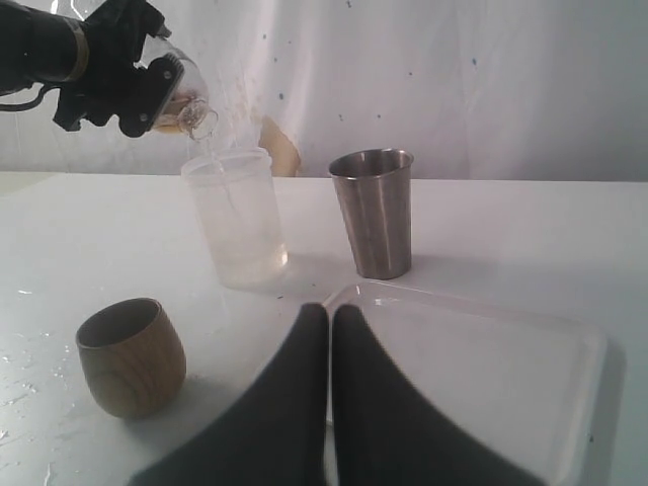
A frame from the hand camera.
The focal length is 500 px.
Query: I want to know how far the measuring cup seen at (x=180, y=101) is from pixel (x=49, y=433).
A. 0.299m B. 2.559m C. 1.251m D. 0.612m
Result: A
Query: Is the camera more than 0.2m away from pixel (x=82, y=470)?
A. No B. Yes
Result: B
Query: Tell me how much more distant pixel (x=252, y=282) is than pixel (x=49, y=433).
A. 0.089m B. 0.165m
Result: B
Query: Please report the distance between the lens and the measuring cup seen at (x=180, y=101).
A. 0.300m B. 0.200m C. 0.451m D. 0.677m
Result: C
